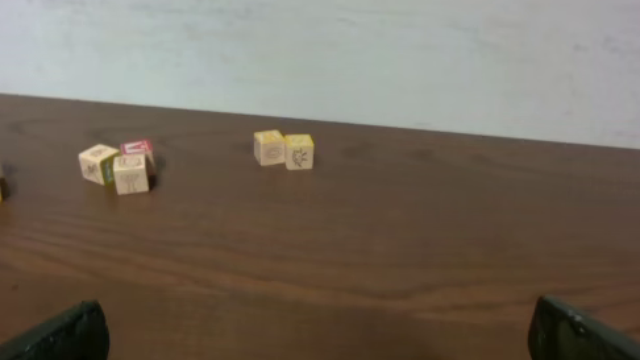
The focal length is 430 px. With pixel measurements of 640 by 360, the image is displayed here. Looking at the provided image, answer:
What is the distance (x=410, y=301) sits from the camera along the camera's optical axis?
327 mm

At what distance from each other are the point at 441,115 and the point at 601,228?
0.770ft

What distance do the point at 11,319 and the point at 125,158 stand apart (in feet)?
0.593

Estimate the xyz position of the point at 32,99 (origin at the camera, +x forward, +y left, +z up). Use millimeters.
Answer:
(617, 426, 119)

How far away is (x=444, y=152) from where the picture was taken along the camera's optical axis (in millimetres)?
548

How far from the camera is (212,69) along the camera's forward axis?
0.580 m

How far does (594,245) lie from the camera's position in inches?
15.74

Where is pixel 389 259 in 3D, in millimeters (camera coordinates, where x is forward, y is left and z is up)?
(367, -59, -67)

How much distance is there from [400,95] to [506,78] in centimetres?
13.3

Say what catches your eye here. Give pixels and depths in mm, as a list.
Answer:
- red-topped cube (140, 147): 445 mm
- white wall (314, 23): 538 mm

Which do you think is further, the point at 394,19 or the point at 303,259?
the point at 394,19

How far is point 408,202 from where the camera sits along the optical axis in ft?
1.455

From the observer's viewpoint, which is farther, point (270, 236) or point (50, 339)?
point (270, 236)

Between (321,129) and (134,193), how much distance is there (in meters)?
0.257

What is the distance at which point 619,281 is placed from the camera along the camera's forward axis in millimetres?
361

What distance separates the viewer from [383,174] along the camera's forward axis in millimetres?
489

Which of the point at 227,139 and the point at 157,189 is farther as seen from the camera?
the point at 227,139

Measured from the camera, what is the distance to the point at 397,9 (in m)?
0.521
